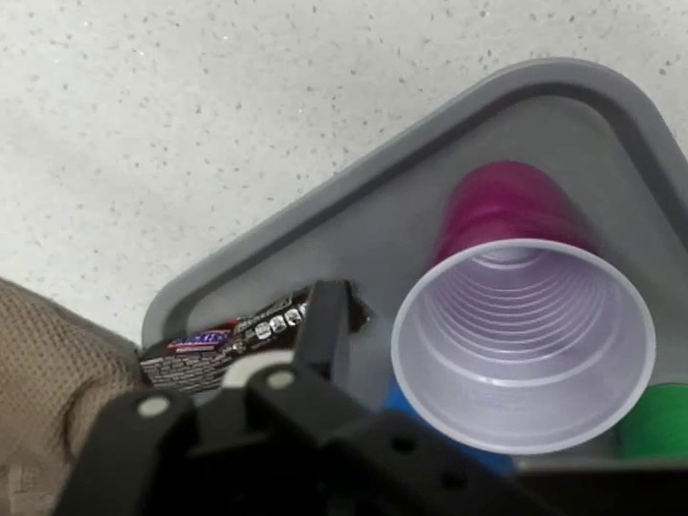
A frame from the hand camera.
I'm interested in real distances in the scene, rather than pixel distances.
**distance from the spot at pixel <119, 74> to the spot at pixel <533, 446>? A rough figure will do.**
25 centimetres

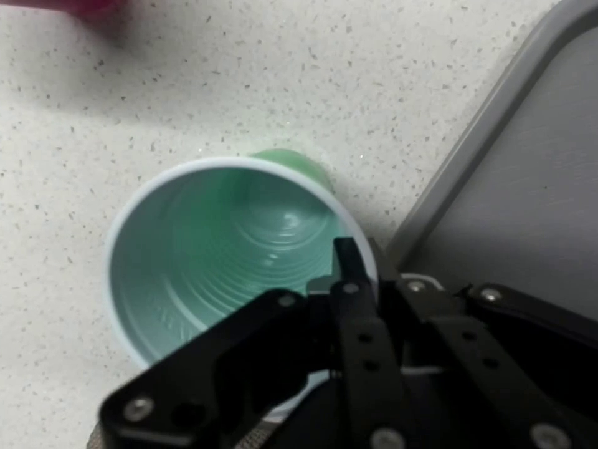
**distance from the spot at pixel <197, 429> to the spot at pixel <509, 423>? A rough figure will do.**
5 centimetres

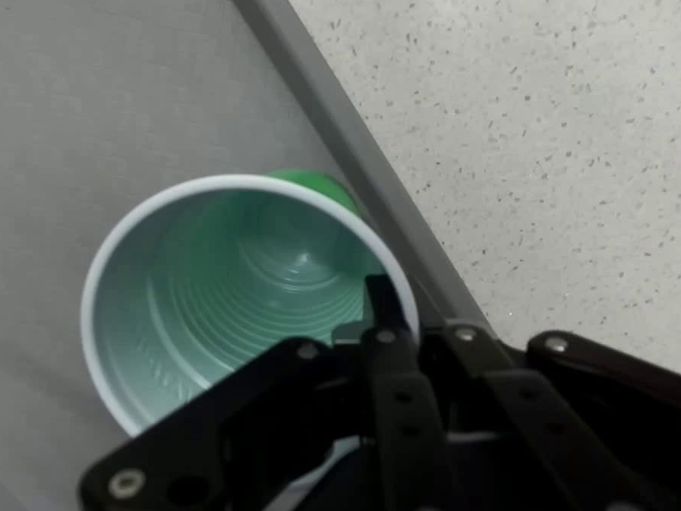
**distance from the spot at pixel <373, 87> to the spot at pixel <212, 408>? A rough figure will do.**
20 centimetres

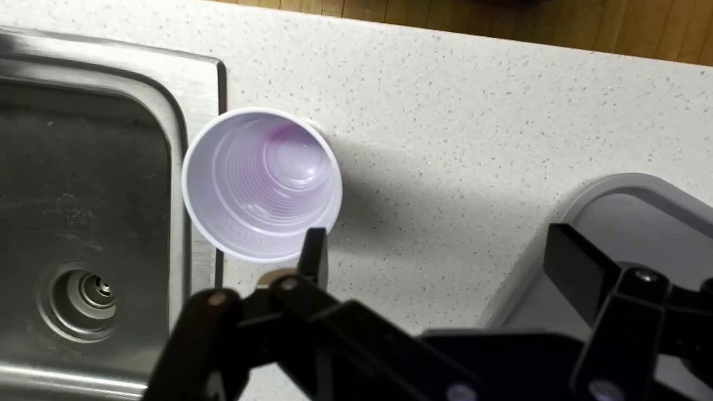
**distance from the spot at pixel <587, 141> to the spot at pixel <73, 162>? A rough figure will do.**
55 centimetres

